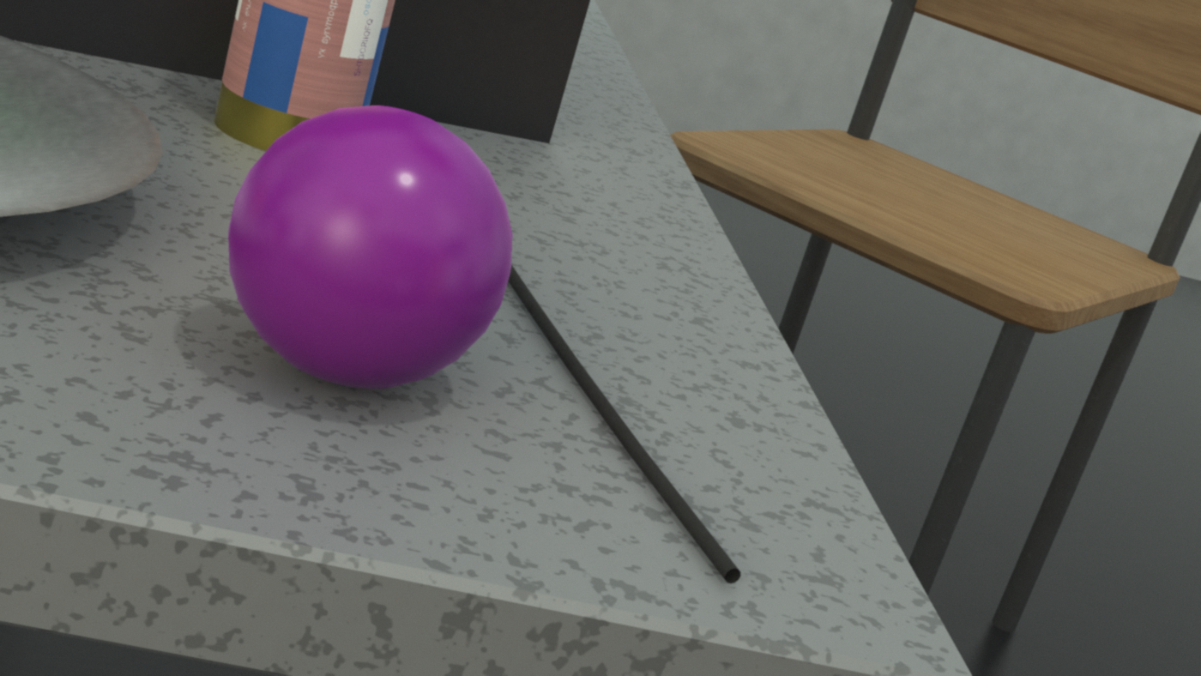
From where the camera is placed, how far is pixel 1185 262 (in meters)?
4.079

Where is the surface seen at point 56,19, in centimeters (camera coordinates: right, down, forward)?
(-20.2, -11.8, 58.5)

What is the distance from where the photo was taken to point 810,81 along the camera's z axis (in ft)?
12.339

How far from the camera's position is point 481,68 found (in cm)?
65.1

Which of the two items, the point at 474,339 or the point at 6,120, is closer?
the point at 474,339

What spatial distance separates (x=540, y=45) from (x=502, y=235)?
1.010ft

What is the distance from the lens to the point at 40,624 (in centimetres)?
30.3

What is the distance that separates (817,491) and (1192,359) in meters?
3.112

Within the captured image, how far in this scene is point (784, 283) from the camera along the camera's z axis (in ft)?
9.599

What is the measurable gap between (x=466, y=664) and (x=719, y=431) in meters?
0.128

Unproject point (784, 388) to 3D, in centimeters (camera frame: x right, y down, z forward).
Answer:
(5.5, 1.5, 47.0)

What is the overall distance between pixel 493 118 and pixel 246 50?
0.146 meters

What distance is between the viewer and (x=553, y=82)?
2.182 feet

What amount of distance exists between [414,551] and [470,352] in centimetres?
11.6

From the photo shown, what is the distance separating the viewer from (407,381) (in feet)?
1.208

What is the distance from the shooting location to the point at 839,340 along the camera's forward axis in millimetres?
2693

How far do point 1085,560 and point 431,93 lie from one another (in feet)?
5.425

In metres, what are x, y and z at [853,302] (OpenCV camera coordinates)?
(0.471, -0.066, 2.941)

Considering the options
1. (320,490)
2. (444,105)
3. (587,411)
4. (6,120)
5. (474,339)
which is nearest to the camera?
(320,490)

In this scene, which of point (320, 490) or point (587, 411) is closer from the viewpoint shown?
point (320, 490)

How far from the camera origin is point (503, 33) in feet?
2.127

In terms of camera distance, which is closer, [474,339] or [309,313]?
[309,313]

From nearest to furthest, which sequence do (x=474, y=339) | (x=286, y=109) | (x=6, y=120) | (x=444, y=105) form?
(x=474, y=339) < (x=6, y=120) < (x=286, y=109) < (x=444, y=105)
